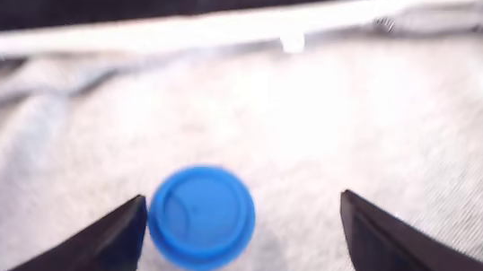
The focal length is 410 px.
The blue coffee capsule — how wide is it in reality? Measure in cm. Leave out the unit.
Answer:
3.7
